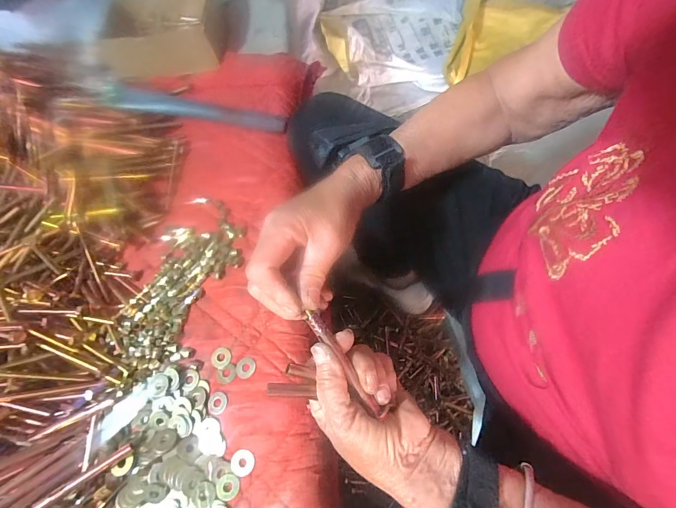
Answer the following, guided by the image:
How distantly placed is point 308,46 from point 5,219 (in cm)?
89.6

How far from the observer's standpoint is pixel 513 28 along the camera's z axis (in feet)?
3.440

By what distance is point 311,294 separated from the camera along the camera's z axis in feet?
0.869

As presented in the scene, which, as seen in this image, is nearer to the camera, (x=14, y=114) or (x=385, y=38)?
(x=14, y=114)

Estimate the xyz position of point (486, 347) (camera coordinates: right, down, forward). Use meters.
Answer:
(0.149, 0.093, 0.351)

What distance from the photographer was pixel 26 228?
1.441 feet

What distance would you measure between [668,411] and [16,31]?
105.4cm

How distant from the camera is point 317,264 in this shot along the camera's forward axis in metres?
0.272

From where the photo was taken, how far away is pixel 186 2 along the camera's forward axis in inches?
25.03

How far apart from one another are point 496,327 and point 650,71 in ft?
0.739

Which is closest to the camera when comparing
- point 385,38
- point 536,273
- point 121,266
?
point 536,273

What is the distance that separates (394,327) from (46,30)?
905 mm

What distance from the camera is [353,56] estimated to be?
42.02 inches

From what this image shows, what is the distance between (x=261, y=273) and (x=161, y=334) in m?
0.223

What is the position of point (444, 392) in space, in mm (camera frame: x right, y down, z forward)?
(207, 269, 680)

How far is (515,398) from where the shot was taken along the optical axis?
322mm

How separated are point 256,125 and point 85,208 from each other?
25.3 cm

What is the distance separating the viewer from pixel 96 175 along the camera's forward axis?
0.475 metres

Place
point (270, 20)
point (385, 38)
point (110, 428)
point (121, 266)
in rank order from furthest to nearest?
point (385, 38)
point (270, 20)
point (121, 266)
point (110, 428)

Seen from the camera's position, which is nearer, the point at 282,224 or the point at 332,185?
the point at 282,224

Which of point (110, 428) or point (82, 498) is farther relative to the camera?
point (110, 428)

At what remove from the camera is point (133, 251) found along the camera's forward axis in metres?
0.469

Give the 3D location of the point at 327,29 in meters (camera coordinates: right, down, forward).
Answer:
(-0.035, -0.720, 1.122)
